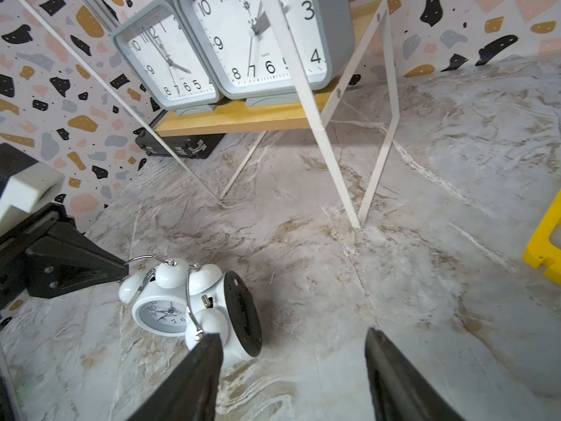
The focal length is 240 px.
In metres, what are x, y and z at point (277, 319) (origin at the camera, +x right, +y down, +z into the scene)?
(-0.003, 0.122, 0.283)

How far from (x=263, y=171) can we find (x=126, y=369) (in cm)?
35.4

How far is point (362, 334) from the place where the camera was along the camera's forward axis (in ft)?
0.762

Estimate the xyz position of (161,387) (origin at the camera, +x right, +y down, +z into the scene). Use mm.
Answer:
(-34, 47, 70)

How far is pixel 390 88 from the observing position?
343 millimetres

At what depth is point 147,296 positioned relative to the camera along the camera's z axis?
263 millimetres

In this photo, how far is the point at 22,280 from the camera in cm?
23.6

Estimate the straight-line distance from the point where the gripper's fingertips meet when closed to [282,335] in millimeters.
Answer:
193

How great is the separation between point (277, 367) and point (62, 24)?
0.908 metres

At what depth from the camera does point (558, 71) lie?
0.292 meters

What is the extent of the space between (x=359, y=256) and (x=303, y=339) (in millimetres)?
109

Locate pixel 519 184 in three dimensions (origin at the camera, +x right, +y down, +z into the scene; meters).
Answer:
(0.259, -0.026, 0.239)

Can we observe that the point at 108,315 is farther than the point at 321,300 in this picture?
Yes

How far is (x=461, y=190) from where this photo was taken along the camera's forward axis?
264mm

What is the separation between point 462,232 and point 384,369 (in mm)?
229

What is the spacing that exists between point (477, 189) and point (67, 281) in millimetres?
461

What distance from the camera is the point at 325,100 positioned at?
7.73 inches

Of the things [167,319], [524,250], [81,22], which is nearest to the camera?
[524,250]

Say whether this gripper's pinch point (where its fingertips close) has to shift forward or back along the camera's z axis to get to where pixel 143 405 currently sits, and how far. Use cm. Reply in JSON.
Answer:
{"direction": "back", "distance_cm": 3.1}

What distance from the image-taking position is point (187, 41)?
25.3 centimetres

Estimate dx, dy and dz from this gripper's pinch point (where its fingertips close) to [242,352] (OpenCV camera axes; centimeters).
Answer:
(-4.1, 7.0, 12.3)

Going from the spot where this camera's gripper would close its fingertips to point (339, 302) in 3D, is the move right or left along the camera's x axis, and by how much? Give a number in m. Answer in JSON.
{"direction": "right", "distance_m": 0.060}

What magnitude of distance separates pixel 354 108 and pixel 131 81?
719mm

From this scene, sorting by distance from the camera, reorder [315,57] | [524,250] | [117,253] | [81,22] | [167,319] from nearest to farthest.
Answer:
[315,57] → [524,250] → [167,319] → [117,253] → [81,22]

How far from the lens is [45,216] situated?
26.4 cm

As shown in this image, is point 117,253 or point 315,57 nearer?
point 315,57

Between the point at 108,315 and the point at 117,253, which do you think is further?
the point at 117,253
